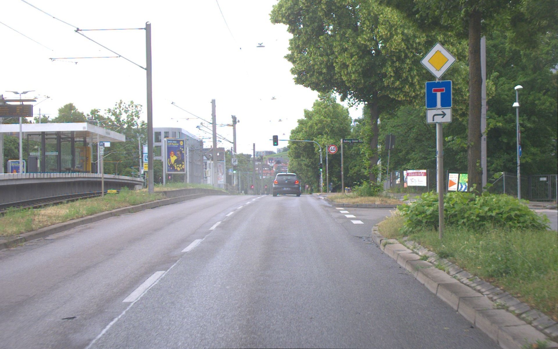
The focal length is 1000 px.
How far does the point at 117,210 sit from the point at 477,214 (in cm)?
1505

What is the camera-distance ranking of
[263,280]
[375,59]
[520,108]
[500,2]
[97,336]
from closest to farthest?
[97,336], [263,280], [500,2], [375,59], [520,108]

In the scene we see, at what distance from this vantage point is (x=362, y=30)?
3830cm

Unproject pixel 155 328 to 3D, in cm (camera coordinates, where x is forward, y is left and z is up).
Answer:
(879, 108, -138)

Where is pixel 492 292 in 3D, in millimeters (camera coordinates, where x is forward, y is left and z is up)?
(10226, -2215, -1241)

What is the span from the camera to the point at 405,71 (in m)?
36.9

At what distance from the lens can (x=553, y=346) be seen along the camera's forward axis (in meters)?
7.46

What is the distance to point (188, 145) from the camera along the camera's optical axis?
5380cm

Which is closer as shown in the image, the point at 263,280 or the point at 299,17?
the point at 263,280

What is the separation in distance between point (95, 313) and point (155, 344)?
6.54ft

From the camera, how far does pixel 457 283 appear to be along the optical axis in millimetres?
11309

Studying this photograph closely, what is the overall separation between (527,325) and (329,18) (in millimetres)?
31330

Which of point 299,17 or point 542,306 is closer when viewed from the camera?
point 542,306

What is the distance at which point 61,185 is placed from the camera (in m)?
45.9

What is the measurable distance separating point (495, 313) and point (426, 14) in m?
12.2

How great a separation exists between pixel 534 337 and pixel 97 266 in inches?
323

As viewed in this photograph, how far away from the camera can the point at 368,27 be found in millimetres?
39375

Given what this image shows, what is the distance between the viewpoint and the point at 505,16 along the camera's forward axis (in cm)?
1965

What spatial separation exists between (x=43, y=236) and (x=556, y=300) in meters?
13.0

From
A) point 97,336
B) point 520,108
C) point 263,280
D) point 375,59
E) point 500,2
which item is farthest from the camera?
point 520,108

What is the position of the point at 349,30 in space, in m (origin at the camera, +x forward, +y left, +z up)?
(37.90, -2.74, 5.31)

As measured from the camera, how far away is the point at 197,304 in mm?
10284

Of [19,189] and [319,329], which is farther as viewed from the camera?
[19,189]
